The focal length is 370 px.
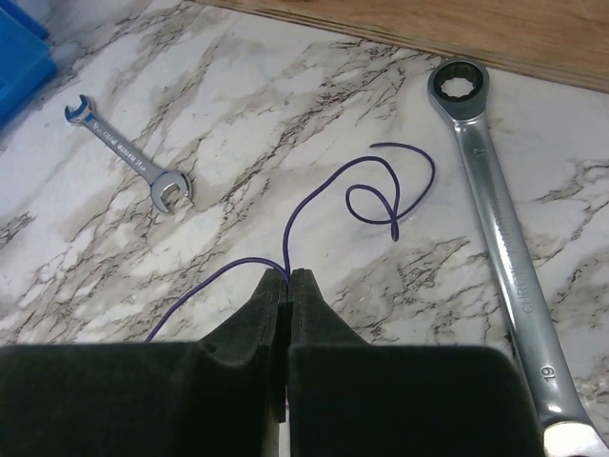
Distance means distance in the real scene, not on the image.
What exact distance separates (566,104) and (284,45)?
0.583 feet

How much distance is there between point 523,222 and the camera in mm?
187

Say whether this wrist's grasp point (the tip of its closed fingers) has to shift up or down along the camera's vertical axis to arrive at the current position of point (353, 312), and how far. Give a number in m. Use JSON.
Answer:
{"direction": "down", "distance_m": 0.024}

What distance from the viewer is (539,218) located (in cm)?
18.6

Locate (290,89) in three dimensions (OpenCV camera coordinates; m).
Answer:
(-0.011, -0.094, 0.248)

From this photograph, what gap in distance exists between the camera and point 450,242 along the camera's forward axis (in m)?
0.196

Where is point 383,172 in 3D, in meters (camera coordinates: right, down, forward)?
(0.044, -0.033, 0.215)

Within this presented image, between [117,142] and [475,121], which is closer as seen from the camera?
[475,121]

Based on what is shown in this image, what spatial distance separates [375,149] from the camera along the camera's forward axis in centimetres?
22.0

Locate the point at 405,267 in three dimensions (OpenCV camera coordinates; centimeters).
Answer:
(5.3, 1.9, 19.9)

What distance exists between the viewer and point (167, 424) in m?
0.031

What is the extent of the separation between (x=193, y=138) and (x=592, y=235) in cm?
24.2

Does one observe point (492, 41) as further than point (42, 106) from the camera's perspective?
No

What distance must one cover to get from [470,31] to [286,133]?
12.1 centimetres

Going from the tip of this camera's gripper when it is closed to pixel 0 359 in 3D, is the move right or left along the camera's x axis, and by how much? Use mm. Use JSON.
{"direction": "left", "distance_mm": 22}

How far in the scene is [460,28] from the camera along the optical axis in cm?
21.1

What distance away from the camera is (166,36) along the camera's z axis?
0.294m

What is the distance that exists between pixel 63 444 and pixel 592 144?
0.237m

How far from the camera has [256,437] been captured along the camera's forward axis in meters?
0.065

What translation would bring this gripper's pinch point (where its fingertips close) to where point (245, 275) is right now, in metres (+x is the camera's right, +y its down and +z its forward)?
(-0.030, 0.007, 0.074)

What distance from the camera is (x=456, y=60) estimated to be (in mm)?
210

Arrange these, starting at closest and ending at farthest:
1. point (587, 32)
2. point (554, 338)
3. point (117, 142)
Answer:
point (554, 338) < point (587, 32) < point (117, 142)

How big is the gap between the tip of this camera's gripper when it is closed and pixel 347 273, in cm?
6.4

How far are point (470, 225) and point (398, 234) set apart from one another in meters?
0.037

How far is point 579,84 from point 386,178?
11.0 cm

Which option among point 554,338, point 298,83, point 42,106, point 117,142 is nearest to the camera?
point 554,338
